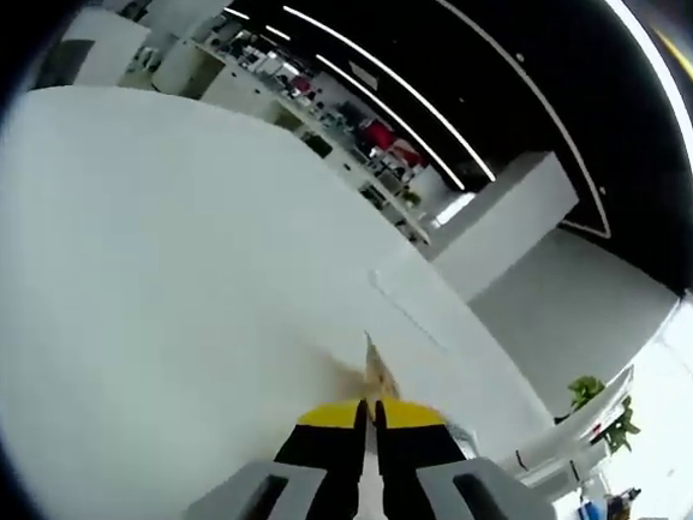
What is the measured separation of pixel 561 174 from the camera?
2.000 m

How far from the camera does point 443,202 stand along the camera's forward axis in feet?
14.149

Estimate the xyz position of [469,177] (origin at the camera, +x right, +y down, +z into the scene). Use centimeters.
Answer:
(215.7, -153.3, 401.6)

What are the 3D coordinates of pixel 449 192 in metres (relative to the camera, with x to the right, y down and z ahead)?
(1.859, -1.261, 4.265)

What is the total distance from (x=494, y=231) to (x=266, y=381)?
2.780 meters

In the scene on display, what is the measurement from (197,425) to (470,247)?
2.736 meters

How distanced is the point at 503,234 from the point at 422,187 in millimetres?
2281

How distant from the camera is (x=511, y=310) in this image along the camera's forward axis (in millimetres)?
2589

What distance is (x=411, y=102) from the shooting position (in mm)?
3749

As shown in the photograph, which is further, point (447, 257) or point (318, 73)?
point (318, 73)

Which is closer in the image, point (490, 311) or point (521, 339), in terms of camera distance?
point (521, 339)

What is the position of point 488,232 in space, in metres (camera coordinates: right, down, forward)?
(1.476, -0.317, 2.366)

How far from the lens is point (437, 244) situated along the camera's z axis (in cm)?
269.9

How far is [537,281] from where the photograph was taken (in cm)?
252.8

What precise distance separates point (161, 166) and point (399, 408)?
0.706 feet

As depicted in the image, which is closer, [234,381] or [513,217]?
[234,381]

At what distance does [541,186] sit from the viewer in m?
2.107

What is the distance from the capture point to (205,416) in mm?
65

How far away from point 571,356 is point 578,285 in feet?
2.956

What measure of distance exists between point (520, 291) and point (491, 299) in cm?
43.7

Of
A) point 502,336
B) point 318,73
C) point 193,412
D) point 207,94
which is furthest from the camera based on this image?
point 318,73

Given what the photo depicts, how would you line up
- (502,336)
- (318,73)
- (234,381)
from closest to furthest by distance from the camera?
(234,381)
(502,336)
(318,73)

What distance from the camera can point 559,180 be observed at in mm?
2028
